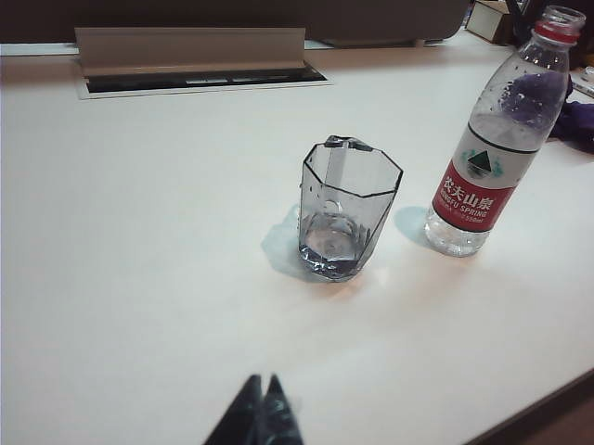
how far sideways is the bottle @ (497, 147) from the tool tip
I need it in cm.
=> Right: 16.7 cm.
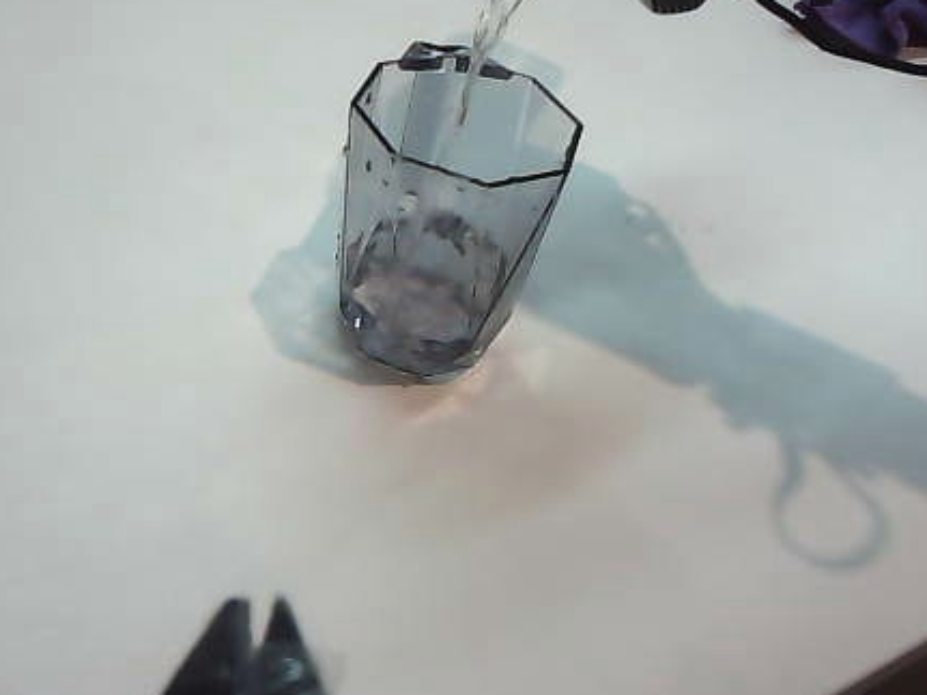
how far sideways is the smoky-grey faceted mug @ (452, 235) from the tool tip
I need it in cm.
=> Right: 4.2 cm.
